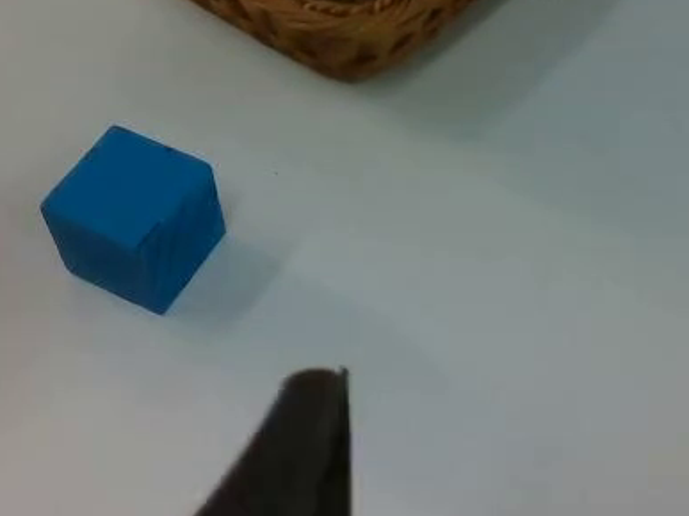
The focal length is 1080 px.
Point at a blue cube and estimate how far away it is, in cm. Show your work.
Pixel: (136, 221)
Endpoints: (74, 169), (201, 264)
Span in pixels = sqrt((201 - 74)**2 + (264 - 169)**2) = 159 px
Physical span ~ 6.6 cm
Depth = focal length * physical span / span in pixels = 1080 * 6.6 / 159 = 44.8 cm
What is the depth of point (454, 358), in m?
0.436
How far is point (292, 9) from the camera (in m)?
0.476
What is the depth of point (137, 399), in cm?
42.7
